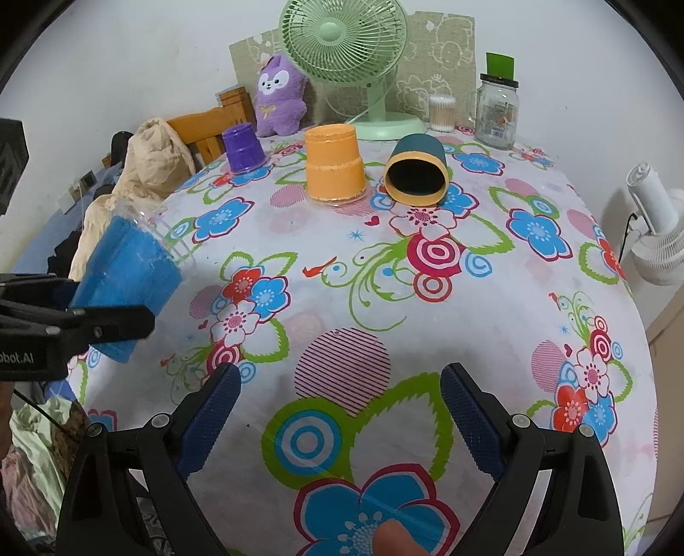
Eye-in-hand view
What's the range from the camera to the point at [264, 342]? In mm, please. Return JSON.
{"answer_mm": 177}

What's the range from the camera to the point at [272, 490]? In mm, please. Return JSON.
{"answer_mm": 112}

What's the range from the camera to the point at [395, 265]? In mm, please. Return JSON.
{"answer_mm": 207}

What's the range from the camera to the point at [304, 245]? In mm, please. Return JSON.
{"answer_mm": 239}

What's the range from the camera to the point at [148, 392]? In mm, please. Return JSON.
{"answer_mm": 157}

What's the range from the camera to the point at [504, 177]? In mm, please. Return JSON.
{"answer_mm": 290}

